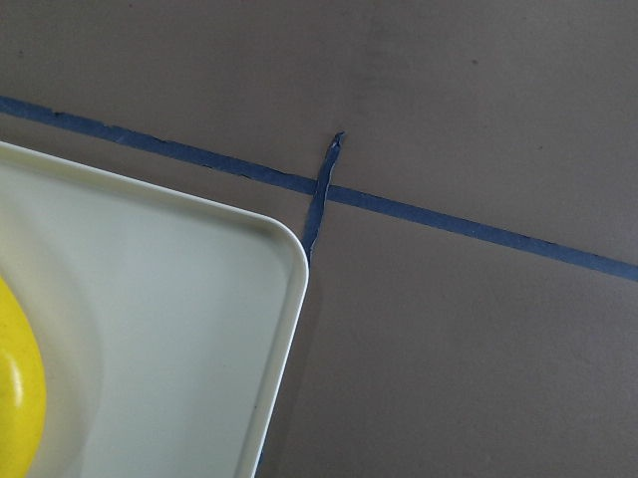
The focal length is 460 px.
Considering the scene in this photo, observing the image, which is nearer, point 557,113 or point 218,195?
point 218,195

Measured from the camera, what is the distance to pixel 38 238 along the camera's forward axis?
0.883 feet

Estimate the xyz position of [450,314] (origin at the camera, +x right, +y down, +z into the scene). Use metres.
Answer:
(0.083, 0.046, 0.294)

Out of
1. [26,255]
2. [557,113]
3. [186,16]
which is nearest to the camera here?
[26,255]

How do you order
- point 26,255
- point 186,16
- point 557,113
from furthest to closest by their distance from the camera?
1. point 557,113
2. point 186,16
3. point 26,255

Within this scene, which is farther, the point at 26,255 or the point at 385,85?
the point at 385,85

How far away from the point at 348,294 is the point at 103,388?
6.02 inches

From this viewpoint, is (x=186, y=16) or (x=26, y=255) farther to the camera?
(x=186, y=16)

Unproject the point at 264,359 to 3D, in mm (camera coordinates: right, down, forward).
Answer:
(-33, 70, 275)

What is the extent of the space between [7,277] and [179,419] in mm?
129

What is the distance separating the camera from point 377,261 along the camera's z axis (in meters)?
0.291

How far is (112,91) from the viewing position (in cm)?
28.4

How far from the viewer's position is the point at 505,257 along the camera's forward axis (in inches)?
11.83

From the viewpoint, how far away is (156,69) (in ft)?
0.944

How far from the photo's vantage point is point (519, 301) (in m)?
0.299

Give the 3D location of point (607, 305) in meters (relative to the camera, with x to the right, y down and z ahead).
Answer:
(0.190, 0.042, 0.305)

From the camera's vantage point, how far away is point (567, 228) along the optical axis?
0.307m

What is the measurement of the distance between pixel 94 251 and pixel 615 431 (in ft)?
1.133

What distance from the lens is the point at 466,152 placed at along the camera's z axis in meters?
0.304

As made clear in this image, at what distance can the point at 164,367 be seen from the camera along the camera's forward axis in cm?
27.0

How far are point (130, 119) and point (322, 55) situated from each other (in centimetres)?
12.7

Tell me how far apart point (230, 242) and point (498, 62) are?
8.47 inches

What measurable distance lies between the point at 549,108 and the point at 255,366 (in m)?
0.257
